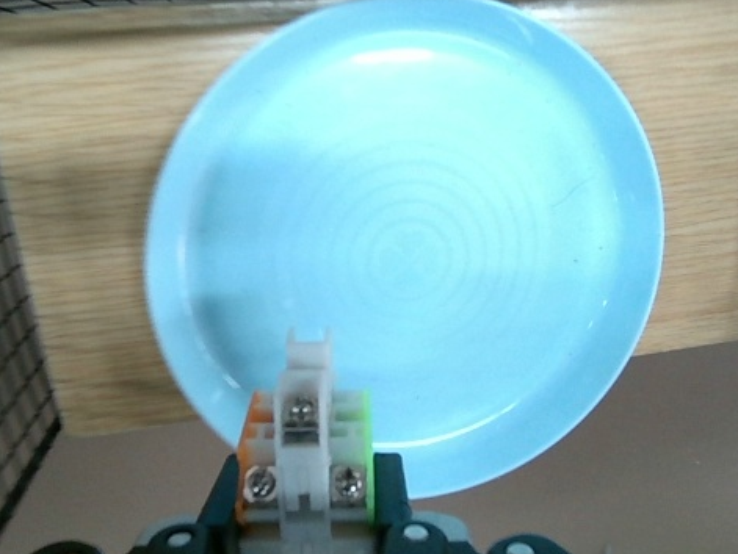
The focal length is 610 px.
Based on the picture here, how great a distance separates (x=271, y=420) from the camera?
5.55 inches

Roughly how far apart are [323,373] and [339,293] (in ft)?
0.32

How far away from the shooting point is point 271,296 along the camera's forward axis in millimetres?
224

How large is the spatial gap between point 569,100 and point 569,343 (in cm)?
9.6

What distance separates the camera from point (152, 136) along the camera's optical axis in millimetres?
203

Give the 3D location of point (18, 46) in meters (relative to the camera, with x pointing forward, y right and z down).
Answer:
(0.187, -0.112, -0.074)

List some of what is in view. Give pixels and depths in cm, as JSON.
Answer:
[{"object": "terminal block", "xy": [304, 426], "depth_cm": 12.4}, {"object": "light blue plate", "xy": [411, 238], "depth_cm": 22.8}]

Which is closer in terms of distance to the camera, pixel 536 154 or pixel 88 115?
pixel 88 115

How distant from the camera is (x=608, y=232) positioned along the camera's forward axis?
0.24 metres

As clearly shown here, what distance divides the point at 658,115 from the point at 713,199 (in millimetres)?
45

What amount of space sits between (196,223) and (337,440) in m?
0.11

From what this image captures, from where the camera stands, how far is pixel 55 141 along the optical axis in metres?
0.20

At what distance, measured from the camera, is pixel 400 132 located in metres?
0.21

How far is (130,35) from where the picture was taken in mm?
191

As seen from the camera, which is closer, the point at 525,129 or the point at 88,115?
the point at 88,115

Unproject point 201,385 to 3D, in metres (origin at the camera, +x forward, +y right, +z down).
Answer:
(0.218, -0.061, 0.039)

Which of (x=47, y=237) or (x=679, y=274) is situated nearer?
(x=47, y=237)

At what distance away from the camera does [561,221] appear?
0.23 meters
